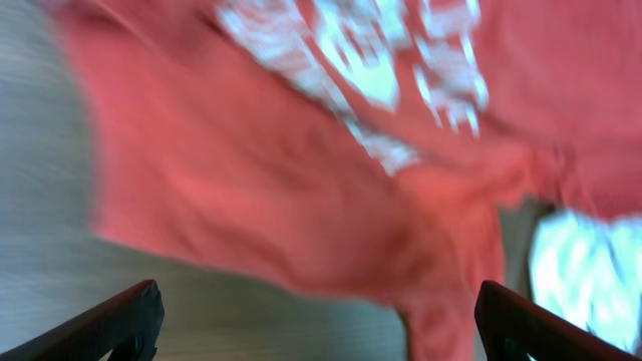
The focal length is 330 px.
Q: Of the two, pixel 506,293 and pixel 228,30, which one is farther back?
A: pixel 228,30
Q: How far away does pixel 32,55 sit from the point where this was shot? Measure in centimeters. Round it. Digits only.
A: 14
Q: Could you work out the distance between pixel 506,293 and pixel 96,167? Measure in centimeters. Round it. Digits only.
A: 17
